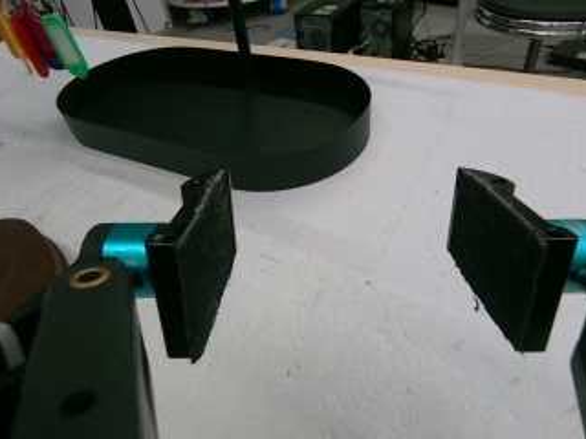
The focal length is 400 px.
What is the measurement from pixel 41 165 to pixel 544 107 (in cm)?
42.3

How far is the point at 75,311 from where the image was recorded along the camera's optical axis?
0.209 ft

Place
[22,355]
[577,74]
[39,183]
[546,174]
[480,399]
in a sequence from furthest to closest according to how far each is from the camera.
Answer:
1. [577,74]
2. [39,183]
3. [546,174]
4. [480,399]
5. [22,355]

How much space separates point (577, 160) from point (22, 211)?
0.396m

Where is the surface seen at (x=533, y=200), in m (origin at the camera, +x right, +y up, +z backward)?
(0.151, 0.012, -0.241)

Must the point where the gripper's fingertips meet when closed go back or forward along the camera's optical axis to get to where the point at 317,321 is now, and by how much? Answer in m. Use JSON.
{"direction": "forward", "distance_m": 0.087}

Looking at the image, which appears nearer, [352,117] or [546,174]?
[546,174]

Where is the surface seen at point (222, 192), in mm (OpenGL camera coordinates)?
(-18, 7, -104)

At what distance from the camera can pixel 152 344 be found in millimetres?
201

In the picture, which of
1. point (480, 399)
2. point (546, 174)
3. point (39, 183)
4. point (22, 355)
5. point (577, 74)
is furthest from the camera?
point (577, 74)

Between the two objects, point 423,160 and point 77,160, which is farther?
point 77,160

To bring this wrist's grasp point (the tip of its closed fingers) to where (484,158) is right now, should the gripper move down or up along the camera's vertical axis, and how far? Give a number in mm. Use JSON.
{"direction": "up", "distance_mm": 50}

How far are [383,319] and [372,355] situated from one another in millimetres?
20

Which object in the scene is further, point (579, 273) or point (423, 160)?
point (423, 160)

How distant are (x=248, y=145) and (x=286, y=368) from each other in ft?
0.637

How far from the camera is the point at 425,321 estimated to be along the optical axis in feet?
0.627

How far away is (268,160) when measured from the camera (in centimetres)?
26.1

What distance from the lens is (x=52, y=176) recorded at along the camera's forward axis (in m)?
0.326

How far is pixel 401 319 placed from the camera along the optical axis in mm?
193

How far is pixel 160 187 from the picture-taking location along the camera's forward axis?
298mm

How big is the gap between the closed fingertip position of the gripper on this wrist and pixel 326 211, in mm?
146

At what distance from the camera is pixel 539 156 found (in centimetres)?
27.3

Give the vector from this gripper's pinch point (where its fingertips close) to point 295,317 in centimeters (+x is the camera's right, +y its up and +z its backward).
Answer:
(-1.2, -4.3, -9.1)

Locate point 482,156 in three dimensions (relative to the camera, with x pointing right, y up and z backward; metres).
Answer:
(0.137, 0.046, -0.280)

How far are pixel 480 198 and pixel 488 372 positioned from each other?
0.113m

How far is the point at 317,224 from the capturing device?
0.250 meters

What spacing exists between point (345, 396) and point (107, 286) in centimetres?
13.2
